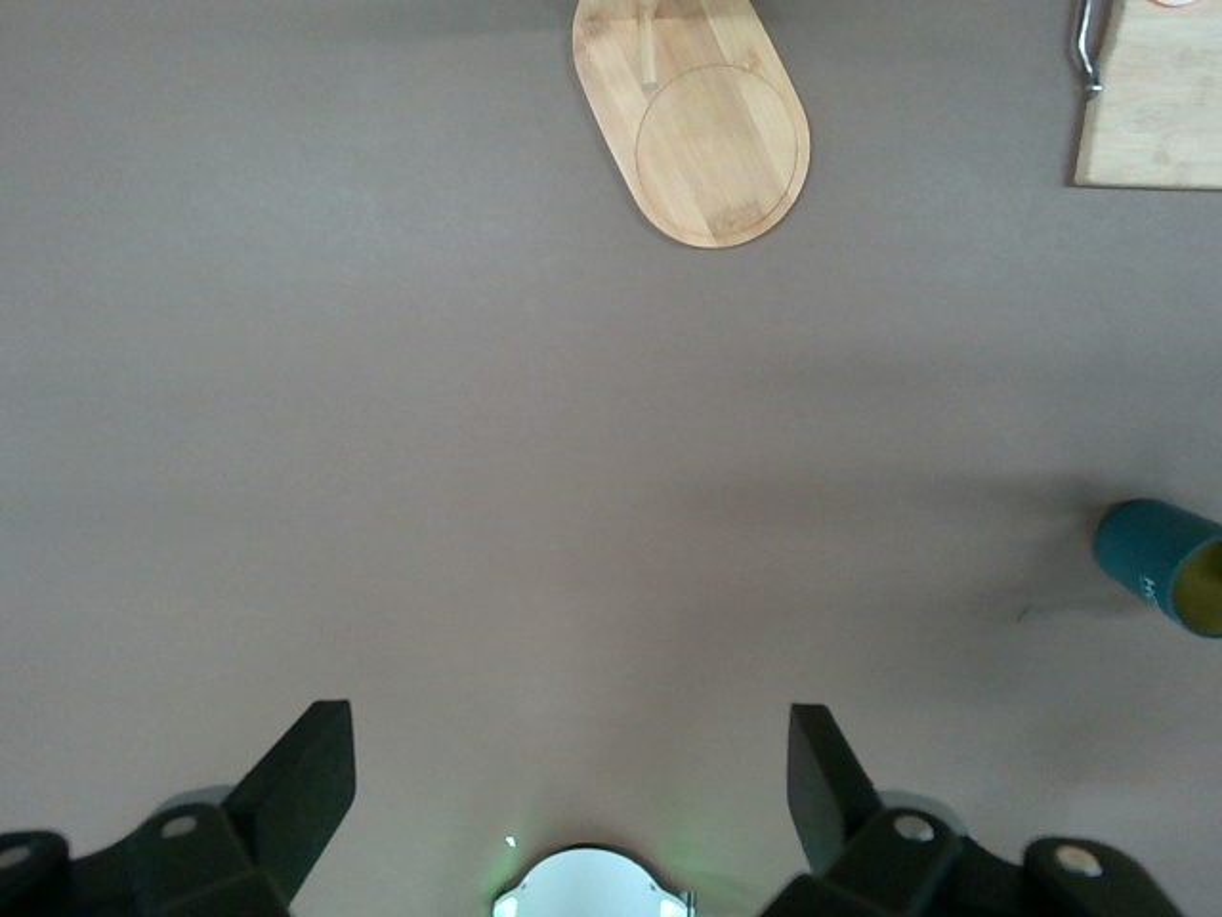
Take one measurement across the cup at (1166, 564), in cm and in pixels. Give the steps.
True size ≈ 7.7 cm
Opposite edges: (1152, 602), (1187, 511)
Apparent size = √((1187 − 1152)² + (602 − 511)²) = 97 px
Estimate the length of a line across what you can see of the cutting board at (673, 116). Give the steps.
True size ≈ 13.9 cm
Opposite edges: (608, 146), (784, 67)
Apparent size = √((784 − 608)² + (146 − 67)²) = 193 px
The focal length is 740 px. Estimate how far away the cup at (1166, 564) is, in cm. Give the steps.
Depth = focal length × true size / apparent size = 740 × 7.7 / 97 = 58.7 cm
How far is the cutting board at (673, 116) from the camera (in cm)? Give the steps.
Depth = focal length × true size / apparent size = 740 × 13.9 / 193 = 53.3 cm
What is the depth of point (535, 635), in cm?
66.2
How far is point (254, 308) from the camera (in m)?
0.596
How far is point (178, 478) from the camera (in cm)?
63.4
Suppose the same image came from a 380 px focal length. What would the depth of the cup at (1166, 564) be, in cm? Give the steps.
Depth = focal length × true size / apparent size = 380 × 7.7 / 97 = 30.2 cm
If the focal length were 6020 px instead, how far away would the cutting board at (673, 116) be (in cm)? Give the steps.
Depth = focal length × true size / apparent size = 6020 × 13.9 / 193 = 433.6 cm
